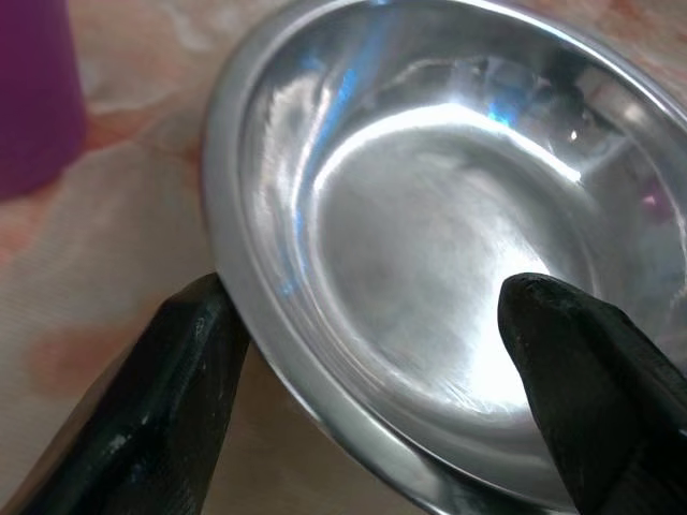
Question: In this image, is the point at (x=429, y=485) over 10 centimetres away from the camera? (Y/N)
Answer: N.

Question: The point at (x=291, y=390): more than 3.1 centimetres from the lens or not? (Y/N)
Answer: Y.

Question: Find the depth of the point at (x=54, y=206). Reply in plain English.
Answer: Estimated at 12.9 centimetres.

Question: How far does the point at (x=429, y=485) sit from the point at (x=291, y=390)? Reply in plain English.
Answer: I'd say 2.9 centimetres.

